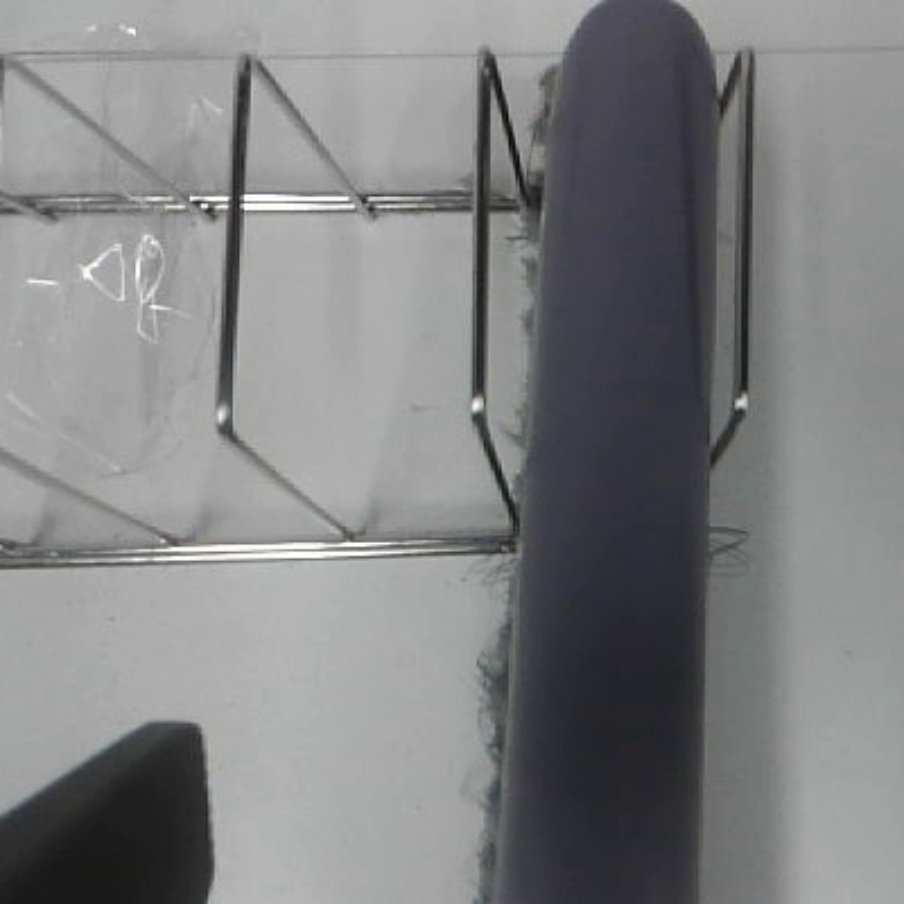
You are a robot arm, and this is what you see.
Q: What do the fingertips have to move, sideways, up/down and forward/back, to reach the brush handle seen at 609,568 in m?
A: 0.001 meters to the left, 0.003 meters up and 0.053 meters forward in the gripper frame.
